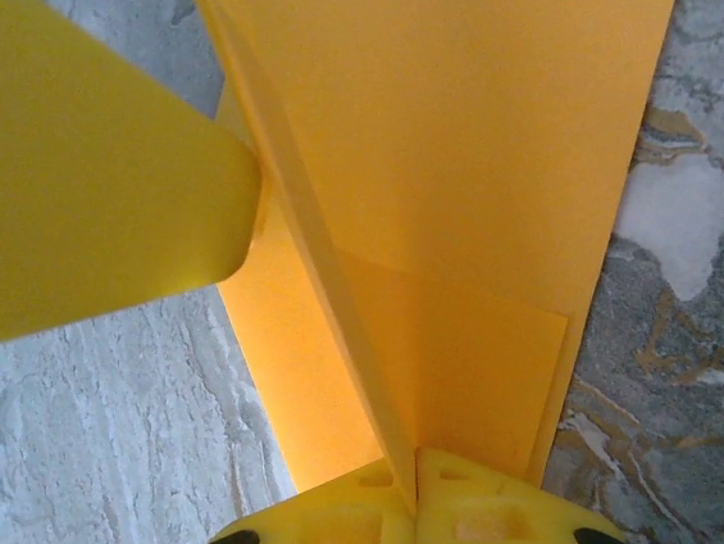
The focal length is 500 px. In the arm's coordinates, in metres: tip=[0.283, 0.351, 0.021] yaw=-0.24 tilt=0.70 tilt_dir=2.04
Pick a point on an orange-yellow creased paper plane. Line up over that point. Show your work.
Orange-yellow creased paper plane: pixel (442, 126)
Where the gripper would land: (427, 470)
Offset right in the image ≈ 0.008 m
Offset up in the image ≈ 0.065 m
Image right, in the arm's axes = (cos(yaw), sin(yaw)) = (cos(-0.24), sin(-0.24)) = (0.971, -0.238)
Image up, in the arm's axes = (-sin(yaw), cos(yaw)) = (0.238, 0.971)
Move = offset right × image right + offset up × image up = 0.008 × (0.971, -0.238) + 0.065 × (0.238, 0.971) = (0.023, 0.061) m
New position = tip + move = (0.283, 0.351) + (0.023, 0.061) = (0.306, 0.412) m
Distance to move = √(0.023² + 0.061²) = 0.065 m
Lined up before the move (within 0.02 m)? 0.065 ≥ 0.02, so no
